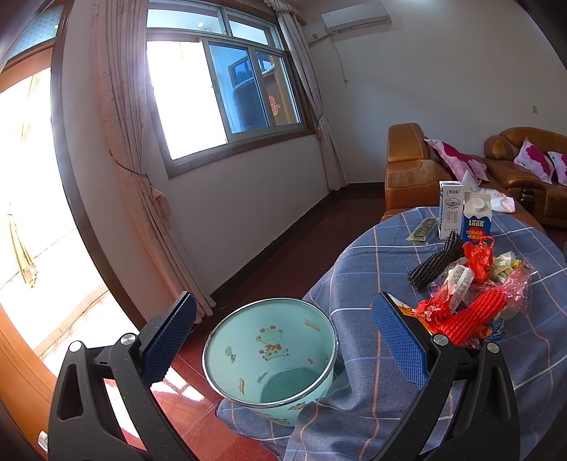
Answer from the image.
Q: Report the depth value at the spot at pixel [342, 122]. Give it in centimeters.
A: Estimated at 240 centimeters.
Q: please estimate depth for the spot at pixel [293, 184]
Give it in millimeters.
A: Roughly 2056 millimeters from the viewpoint.
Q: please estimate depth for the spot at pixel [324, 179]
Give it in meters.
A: Close to 2.59 meters.
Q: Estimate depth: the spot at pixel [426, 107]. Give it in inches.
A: That's 71 inches.
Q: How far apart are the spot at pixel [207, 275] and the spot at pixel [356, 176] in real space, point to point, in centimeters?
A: Straight line: 221 centimeters.
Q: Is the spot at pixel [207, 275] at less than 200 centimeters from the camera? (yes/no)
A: yes
